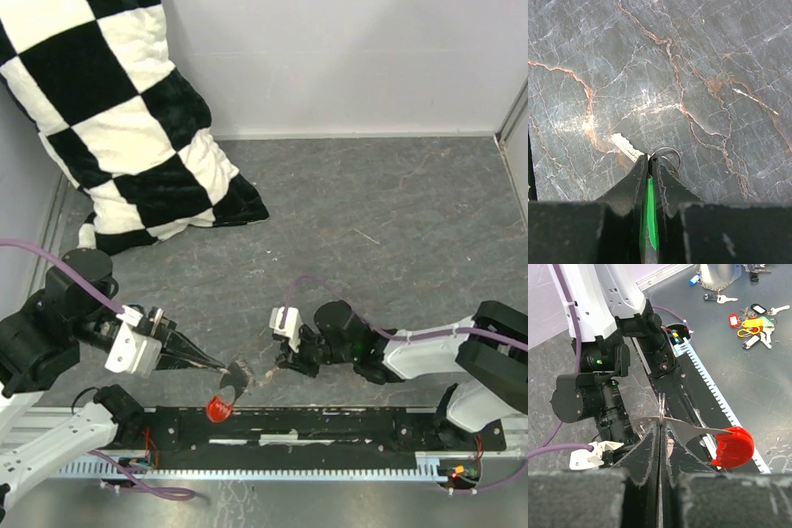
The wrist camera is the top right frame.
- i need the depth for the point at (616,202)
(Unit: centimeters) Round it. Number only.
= 8
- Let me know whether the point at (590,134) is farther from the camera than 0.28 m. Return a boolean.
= false
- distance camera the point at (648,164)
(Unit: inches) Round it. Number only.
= 6
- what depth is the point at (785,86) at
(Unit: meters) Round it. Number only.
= 0.16
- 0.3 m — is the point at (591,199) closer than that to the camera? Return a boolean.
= true
